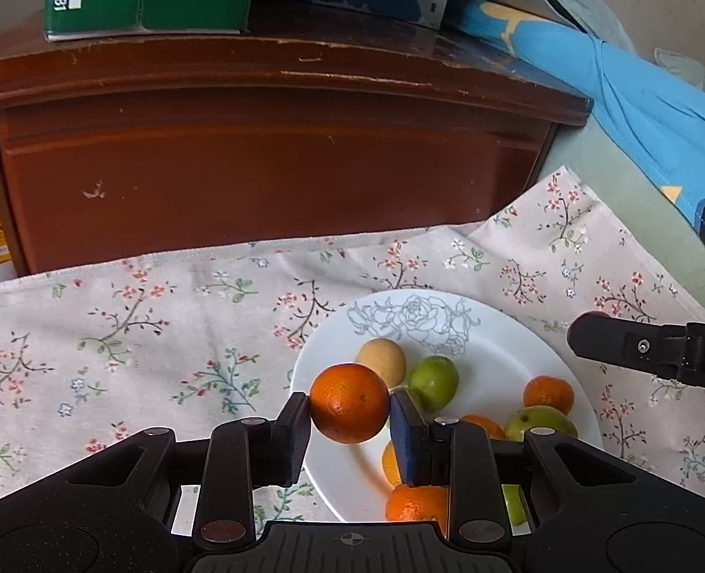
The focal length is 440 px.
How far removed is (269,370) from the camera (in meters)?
0.262

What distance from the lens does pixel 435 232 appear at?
38.6 cm

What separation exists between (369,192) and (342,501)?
0.745 feet

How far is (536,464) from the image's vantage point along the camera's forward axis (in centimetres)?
8.2

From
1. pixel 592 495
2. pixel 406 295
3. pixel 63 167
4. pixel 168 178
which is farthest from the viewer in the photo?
pixel 406 295

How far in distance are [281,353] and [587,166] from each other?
31.7 centimetres

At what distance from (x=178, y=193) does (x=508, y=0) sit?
43.5 cm

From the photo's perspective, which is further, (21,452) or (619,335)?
(21,452)

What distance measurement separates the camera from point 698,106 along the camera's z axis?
9.71 inches

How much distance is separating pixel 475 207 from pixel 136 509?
0.383 metres

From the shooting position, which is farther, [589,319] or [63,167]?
[63,167]

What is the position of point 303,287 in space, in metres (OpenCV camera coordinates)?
(-0.034, 0.001, 0.304)

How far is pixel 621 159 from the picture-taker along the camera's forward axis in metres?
0.325

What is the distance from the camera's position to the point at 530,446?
90 mm

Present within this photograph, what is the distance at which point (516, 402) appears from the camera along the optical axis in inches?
10.88

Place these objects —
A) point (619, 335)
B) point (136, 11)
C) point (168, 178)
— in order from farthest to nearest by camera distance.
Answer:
point (168, 178) → point (136, 11) → point (619, 335)

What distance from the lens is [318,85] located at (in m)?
0.242

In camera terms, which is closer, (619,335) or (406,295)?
(619,335)

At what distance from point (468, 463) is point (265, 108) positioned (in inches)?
9.32

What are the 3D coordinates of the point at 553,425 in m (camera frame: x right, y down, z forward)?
(0.110, 0.075, 0.215)

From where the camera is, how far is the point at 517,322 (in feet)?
1.056

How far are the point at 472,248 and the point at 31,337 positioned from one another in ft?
1.160

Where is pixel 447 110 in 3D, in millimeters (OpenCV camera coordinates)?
(71, -131, 307)
